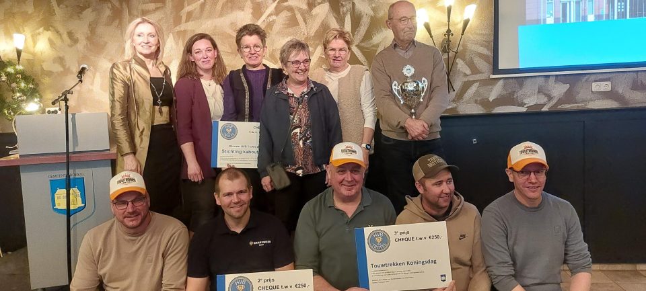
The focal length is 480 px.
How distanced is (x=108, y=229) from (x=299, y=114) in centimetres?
117

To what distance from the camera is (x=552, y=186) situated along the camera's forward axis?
3994mm

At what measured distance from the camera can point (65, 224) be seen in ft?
10.4

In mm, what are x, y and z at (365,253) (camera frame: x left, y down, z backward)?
(-192, 491, -2176)

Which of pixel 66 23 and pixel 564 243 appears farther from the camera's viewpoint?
pixel 66 23

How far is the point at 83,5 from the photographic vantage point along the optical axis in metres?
4.21

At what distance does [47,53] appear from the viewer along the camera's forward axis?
13.9ft

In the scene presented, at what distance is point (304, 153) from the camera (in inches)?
107

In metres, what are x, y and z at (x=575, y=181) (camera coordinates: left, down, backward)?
(-2.08, 0.29, -3.94)

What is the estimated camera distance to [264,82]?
2928 millimetres

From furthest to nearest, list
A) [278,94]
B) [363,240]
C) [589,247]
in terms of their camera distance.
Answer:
[589,247], [278,94], [363,240]

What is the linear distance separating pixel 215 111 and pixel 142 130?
0.46 m

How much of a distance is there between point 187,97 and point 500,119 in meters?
2.56

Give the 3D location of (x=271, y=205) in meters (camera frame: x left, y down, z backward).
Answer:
(0.32, 0.37, -2.98)

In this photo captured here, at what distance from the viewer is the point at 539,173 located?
2238 mm

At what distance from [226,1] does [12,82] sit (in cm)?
198

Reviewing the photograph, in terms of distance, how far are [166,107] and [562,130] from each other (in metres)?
3.11

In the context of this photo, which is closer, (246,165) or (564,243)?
(564,243)

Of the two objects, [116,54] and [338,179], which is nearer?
[338,179]

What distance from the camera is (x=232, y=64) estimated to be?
4227mm

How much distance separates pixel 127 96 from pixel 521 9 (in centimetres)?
314

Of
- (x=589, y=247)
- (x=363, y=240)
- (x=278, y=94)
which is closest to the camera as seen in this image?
(x=363, y=240)

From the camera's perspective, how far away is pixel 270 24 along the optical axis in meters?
4.18
